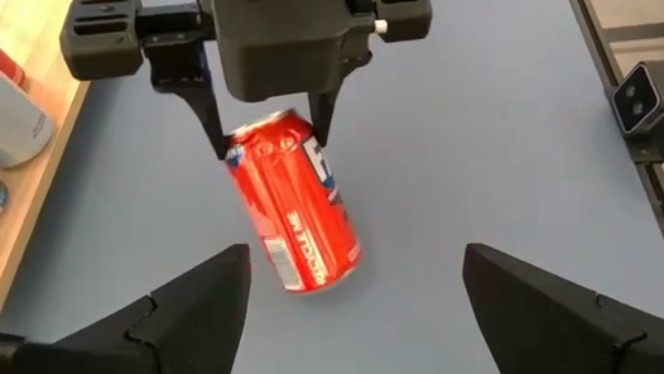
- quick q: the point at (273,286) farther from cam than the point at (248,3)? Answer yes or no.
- yes
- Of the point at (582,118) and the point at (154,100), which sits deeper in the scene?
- the point at (154,100)
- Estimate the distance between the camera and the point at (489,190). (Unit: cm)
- 33.9 centimeters
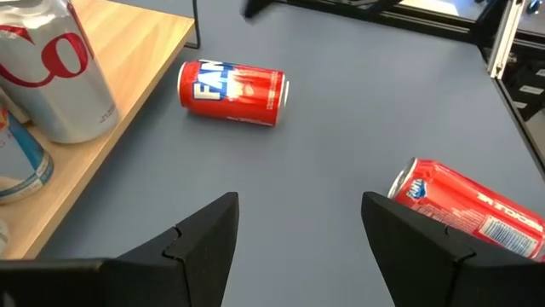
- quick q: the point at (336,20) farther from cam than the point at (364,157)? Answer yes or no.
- yes
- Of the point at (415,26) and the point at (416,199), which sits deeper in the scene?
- the point at (415,26)
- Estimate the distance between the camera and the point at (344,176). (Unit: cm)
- 31.5 centimeters
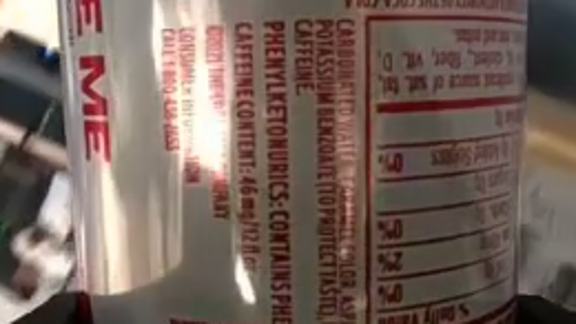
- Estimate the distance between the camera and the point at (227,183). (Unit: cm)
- 7.8 centimeters
